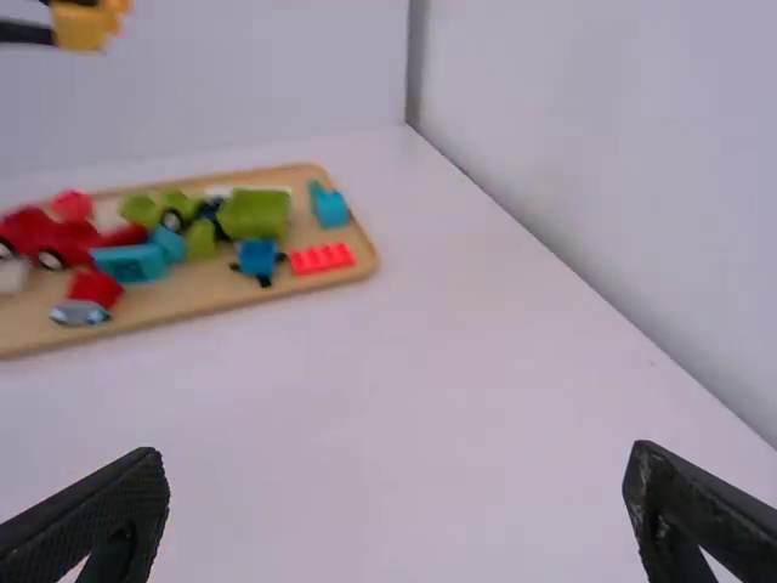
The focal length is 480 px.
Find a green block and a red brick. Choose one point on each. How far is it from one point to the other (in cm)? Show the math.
Green block: at (256, 215), depth ≈ 52.2 cm
Red brick: at (322, 258), depth ≈ 49.6 cm
Gap across the image ≈ 9.0 cm
Depth gap = 52.2 - 49.6 = 2.6 cm
Straight-line distance = √(gap across the image² + depth gap²) = √(9.0² + 2.6²) = 9.4 cm
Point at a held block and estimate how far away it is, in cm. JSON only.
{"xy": [84, 27], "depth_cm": 27.0}
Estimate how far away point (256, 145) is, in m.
0.745
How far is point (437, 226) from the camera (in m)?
0.577
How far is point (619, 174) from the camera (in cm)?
46.2
